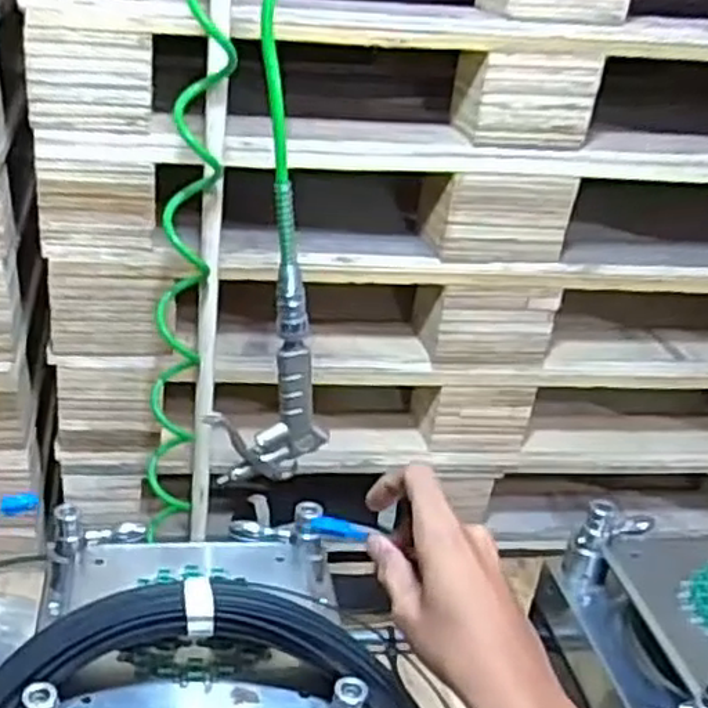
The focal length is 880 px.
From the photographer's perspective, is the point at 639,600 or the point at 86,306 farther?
the point at 86,306

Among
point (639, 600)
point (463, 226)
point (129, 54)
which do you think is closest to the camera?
point (639, 600)

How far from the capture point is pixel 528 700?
0.422 metres

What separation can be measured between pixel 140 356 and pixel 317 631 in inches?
21.94

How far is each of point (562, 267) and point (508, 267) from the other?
0.064 metres

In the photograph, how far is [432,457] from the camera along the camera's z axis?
114.3cm

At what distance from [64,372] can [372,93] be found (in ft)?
1.991

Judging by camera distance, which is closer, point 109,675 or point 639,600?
point 109,675

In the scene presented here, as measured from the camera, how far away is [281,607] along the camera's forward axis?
54.6 centimetres

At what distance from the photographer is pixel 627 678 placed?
2.025ft

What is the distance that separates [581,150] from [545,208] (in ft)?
0.221

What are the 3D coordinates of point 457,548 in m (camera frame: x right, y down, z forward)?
(0.054, 0.105, 0.473)

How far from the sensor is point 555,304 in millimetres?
1097

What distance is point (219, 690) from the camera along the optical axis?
19.70 inches

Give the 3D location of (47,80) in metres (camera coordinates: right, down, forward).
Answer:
(-0.307, -0.269, 0.893)

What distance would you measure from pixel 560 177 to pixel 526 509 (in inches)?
20.05

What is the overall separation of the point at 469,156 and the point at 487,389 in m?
0.282

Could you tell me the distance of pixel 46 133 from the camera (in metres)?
0.909

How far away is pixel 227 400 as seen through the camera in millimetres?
1073

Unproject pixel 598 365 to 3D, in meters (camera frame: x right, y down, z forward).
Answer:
(0.296, 0.021, 1.152)

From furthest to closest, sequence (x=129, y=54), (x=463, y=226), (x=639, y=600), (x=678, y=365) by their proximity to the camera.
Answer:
(x=678, y=365) > (x=463, y=226) > (x=129, y=54) > (x=639, y=600)

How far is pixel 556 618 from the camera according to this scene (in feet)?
2.329
